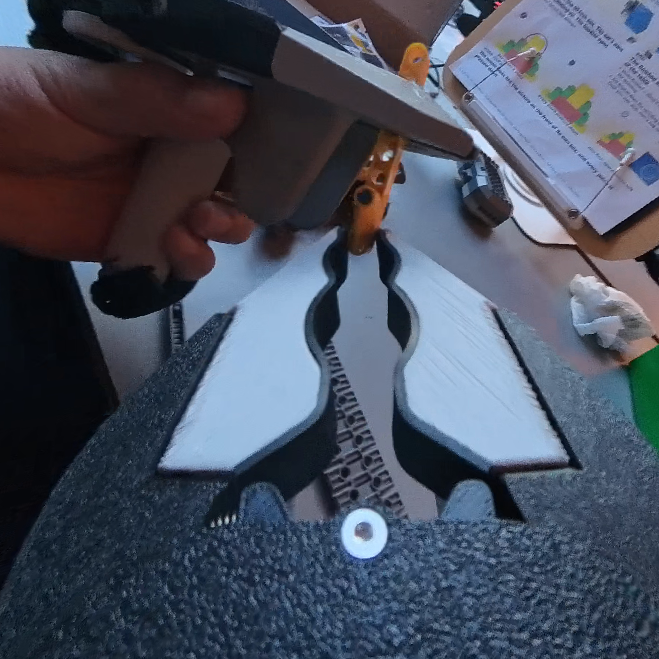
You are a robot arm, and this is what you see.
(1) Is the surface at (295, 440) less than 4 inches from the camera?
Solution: Yes
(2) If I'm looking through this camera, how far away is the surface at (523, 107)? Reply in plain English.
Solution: About 17.0 inches.
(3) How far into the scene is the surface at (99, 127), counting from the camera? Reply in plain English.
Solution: About 5.4 inches from the camera.
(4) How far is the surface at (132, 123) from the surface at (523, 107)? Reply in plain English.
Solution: It's about 18.3 inches.
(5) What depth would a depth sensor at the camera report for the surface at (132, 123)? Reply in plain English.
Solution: 5.3 inches, roughly.
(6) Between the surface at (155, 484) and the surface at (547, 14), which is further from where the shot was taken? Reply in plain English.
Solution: The surface at (547, 14).
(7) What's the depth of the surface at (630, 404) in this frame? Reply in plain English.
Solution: That's 15.7 inches.
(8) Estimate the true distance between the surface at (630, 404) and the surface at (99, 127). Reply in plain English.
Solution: Roughly 19.2 inches in a straight line.
